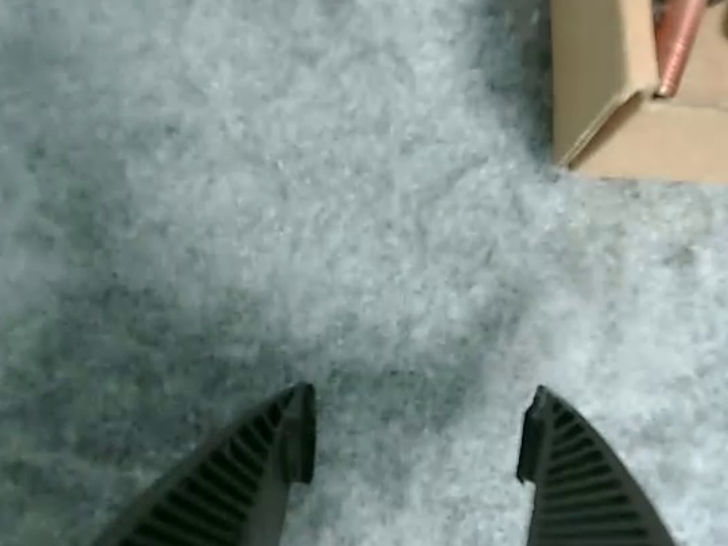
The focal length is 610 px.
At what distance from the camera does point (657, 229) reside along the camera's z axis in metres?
0.144

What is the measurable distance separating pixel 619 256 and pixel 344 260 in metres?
0.064

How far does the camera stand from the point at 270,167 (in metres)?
0.142

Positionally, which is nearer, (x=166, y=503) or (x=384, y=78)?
(x=166, y=503)

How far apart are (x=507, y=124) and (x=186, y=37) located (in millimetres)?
80

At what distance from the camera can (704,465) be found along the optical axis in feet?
0.437

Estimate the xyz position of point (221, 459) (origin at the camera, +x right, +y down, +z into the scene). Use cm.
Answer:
(-2.4, 3.1, 10.2)

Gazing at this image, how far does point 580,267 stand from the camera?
0.462 feet

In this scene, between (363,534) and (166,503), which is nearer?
(166,503)

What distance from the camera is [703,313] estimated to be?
140 mm

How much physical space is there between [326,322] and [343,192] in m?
0.031

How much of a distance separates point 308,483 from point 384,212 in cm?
6.2

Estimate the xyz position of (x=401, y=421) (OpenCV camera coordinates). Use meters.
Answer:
(0.008, 0.033, 0.132)

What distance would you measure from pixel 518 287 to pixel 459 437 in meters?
0.036

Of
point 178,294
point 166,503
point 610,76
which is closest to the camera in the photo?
point 166,503

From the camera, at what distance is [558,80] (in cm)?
14.5

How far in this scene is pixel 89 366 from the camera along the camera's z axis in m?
0.131

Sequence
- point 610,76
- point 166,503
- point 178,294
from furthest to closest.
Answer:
point 178,294 → point 610,76 → point 166,503

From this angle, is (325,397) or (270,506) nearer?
(270,506)

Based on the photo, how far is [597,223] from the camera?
0.143 m

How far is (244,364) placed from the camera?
13.3 centimetres

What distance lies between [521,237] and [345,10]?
70mm

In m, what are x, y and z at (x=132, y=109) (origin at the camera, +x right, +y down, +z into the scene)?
(-0.054, -0.038, 0.143)
